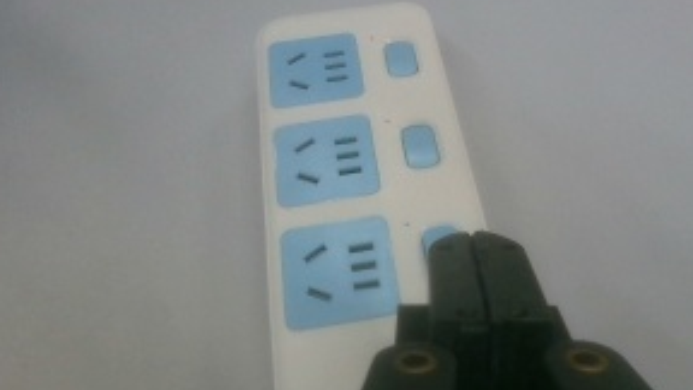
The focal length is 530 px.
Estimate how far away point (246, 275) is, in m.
0.19
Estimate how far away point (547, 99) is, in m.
0.23
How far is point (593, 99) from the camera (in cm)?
22.8
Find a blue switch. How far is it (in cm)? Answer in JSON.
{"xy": [417, 136], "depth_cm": 18.4}
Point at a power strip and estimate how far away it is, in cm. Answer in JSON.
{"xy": [371, 193], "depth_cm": 17.3}
